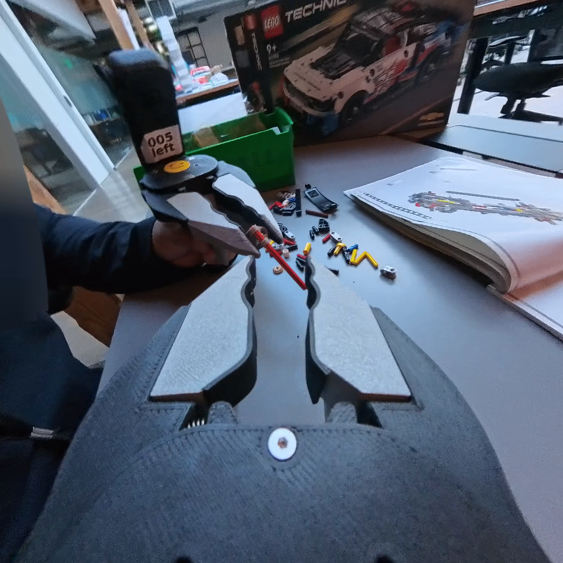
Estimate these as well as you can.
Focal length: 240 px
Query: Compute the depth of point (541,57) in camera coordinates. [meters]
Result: approx. 1.660 m
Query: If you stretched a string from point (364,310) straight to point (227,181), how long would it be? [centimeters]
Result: approx. 18.5 cm
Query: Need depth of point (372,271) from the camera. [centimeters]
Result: approx. 25.8 cm
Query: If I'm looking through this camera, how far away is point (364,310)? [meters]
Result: approx. 0.093 m
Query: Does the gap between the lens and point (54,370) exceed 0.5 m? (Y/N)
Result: N
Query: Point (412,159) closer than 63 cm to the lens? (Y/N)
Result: Y
